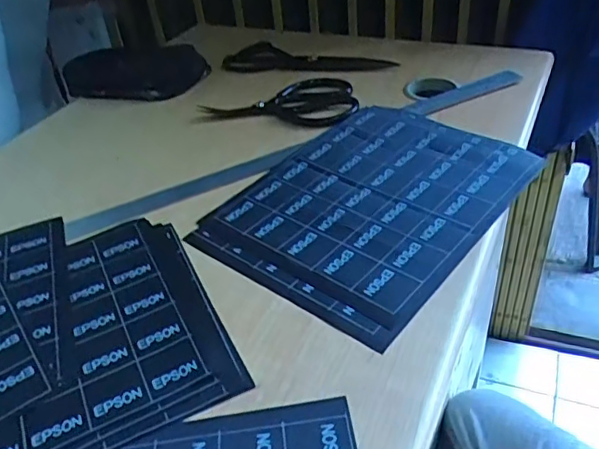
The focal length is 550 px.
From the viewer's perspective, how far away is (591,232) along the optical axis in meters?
1.460

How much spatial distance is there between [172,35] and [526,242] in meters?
0.838

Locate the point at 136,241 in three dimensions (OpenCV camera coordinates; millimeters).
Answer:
(-148, 16, 501)

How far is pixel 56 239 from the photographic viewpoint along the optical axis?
518 mm

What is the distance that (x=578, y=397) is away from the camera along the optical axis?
1138mm

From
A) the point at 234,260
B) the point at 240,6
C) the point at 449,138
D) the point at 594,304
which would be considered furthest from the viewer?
the point at 594,304

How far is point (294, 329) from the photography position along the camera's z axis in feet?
1.330

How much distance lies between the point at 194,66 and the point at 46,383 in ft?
1.648

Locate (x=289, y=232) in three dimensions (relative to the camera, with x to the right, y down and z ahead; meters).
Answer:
(-0.008, 0.007, 0.491)

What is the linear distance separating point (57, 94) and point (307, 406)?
868mm

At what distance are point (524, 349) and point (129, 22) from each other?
1.128m

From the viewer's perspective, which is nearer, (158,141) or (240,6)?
(158,141)

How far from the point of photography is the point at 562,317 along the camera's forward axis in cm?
133.6

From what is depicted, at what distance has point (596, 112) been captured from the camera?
2.716 ft

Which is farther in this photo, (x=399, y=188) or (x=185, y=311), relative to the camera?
(x=399, y=188)

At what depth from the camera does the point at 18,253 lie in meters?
0.506

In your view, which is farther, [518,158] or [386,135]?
[386,135]

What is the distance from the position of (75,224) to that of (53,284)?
0.087 meters

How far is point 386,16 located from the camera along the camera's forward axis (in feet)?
3.434

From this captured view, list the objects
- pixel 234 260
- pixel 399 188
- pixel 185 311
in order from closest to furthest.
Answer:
1. pixel 185 311
2. pixel 234 260
3. pixel 399 188

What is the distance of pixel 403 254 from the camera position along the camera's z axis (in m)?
0.452

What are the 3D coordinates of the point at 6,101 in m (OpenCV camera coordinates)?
(-0.401, -0.168, 0.757)

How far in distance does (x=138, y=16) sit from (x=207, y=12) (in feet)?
0.529
